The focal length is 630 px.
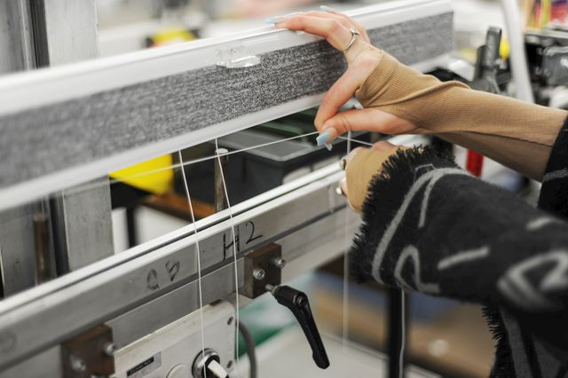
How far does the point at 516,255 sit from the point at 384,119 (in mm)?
302

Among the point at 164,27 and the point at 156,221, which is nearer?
the point at 156,221

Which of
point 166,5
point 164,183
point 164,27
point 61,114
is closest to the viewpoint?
point 61,114

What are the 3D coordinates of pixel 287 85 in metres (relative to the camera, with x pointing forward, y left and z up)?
(0.67, 0.00, 0.11)

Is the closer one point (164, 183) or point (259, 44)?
point (259, 44)

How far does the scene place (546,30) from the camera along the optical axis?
118 centimetres

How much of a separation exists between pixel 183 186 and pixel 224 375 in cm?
43

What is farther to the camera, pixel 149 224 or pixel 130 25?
pixel 130 25

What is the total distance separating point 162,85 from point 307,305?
0.30 m

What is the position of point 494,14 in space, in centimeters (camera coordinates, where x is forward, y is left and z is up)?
(205, -68, 56)

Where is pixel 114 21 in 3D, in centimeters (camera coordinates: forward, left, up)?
(232, 62, 61)

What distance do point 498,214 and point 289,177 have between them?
0.42 metres

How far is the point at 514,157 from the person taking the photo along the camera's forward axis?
74 centimetres

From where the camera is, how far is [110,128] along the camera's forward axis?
49cm

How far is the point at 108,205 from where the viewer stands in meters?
0.70

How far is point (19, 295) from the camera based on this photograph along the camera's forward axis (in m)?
0.55

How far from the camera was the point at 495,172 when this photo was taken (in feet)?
4.30

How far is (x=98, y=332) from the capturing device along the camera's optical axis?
57 centimetres

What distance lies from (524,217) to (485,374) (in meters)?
1.24

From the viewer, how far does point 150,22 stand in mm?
2053

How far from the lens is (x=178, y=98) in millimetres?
544

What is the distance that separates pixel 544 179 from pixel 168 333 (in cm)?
45

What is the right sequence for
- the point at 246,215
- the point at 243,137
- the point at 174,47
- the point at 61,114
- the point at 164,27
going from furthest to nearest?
the point at 164,27 → the point at 243,137 → the point at 246,215 → the point at 174,47 → the point at 61,114
